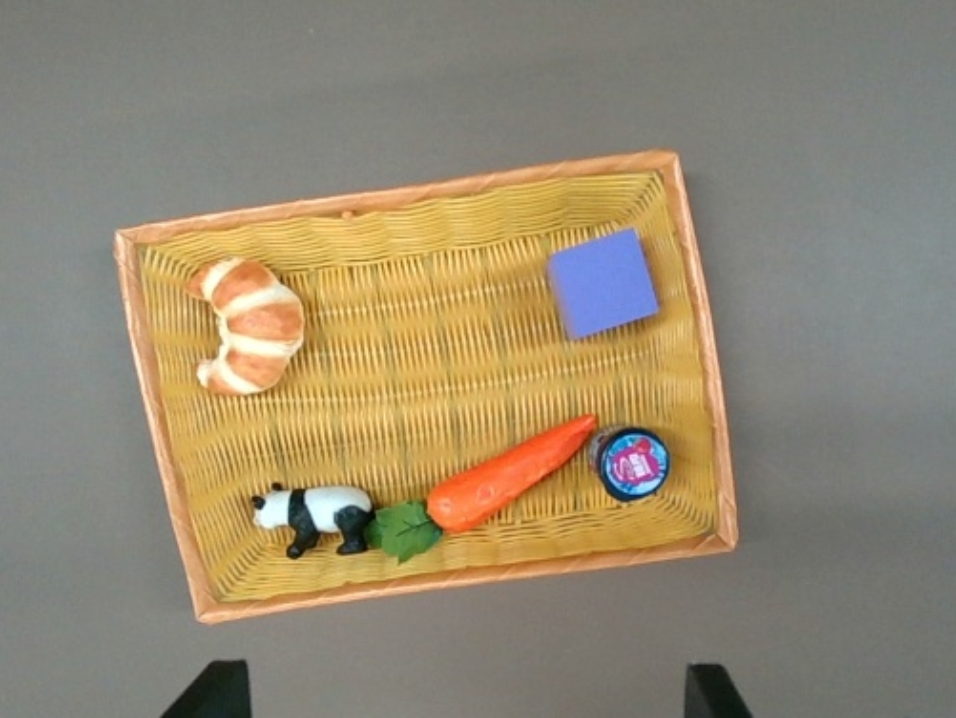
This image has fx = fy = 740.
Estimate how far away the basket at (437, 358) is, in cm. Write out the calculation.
Real size ≈ 39.6 cm
Edges: (152, 428), (715, 346)
Size in pixels = √((715 - 152)² + (428 - 346)²) = 569 px
Depth = focal length · real size / size in pixels = 740 · 39.6 / 569 = 51.5 cm
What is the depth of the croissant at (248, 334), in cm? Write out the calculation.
Real size ≈ 9.5 cm
Edges: (240, 259), (255, 392)
Size in pixels = √((255 - 240)² + (392 - 259)²) = 134 px
Depth = focal length · real size / size in pixels = 740 · 9.5 / 134 = 52.5 cm
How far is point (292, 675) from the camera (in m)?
0.596
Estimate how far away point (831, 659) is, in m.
0.599
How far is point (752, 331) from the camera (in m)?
0.578
